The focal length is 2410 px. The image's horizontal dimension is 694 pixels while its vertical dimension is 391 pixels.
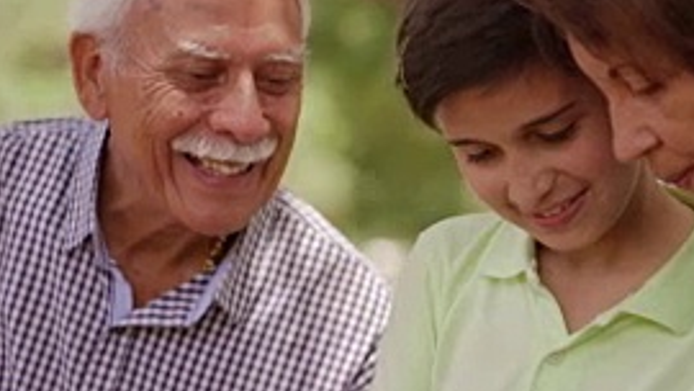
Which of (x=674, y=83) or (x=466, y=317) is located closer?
(x=674, y=83)

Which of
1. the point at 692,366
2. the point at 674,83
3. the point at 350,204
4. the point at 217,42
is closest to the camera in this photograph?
the point at 674,83

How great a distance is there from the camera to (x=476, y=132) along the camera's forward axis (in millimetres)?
2763

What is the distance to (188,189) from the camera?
11.1 feet

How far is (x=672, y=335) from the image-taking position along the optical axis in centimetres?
278

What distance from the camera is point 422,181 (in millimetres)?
18729

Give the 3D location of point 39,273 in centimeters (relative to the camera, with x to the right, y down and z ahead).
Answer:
(-44, 11, 354)

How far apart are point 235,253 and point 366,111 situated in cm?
1499

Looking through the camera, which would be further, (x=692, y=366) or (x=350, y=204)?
(x=350, y=204)

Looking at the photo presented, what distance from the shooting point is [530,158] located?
108 inches

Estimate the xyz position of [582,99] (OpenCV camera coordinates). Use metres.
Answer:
(0.27, -0.11, 2.73)

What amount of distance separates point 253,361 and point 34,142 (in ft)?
1.65

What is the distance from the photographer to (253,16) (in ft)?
11.1

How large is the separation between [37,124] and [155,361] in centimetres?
48

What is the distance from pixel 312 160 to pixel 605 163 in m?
14.7

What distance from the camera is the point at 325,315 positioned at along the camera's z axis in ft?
11.4

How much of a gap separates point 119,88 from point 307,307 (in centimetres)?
41

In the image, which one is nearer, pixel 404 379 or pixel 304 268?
pixel 404 379

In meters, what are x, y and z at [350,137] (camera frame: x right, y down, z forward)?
(0.03, -0.44, 18.45)

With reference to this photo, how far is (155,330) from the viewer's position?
3.48m

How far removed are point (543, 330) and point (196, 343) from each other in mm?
786

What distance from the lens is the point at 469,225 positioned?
302cm

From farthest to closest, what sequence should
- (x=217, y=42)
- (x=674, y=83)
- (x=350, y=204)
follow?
(x=350, y=204) > (x=217, y=42) > (x=674, y=83)
